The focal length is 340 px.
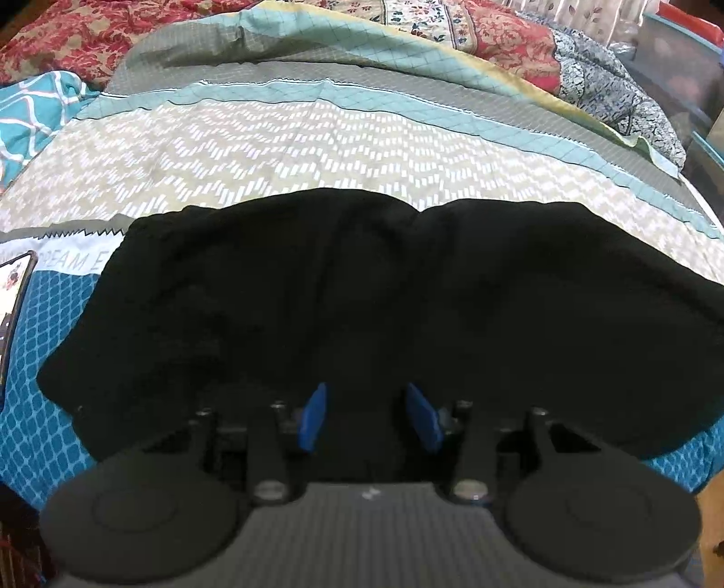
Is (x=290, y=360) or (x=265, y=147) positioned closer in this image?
(x=290, y=360)

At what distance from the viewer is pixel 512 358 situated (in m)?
0.149

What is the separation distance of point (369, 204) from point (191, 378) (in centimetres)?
13.9

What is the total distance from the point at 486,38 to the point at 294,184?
1.818 feet

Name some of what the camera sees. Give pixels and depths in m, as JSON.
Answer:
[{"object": "bed", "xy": [294, 149], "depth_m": 0.294}, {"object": "black pants", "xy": [362, 294], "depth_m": 0.161}]

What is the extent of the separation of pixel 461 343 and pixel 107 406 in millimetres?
165

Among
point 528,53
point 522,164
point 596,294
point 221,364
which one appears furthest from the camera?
point 528,53

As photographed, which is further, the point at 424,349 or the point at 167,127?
the point at 167,127

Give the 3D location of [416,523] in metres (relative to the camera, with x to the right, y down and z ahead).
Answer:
(0.008, 0.037, 0.050)

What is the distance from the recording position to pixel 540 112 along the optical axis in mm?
474

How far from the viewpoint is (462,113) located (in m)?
0.435

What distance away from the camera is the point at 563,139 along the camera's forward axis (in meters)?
0.434

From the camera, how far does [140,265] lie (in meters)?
0.156

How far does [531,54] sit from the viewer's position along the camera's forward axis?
49.1cm

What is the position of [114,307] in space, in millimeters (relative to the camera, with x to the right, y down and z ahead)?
(-132, -2, 137)

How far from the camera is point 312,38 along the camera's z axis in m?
0.451

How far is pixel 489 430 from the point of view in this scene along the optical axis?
8.2 centimetres

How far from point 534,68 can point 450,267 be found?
663 mm
